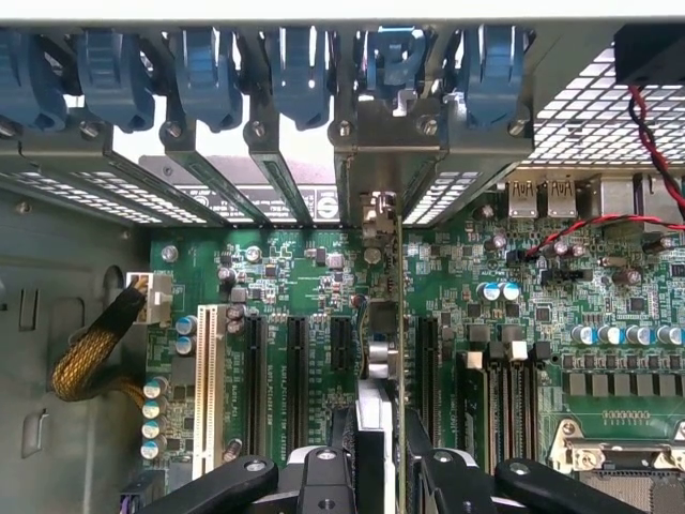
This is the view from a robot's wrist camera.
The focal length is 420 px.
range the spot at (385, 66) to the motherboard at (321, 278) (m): 0.129
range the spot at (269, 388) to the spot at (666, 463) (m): 0.190
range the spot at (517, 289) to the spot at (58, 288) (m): 0.192
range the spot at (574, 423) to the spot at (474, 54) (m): 0.184
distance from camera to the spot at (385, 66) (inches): 3.6
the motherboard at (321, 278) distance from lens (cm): 20.8
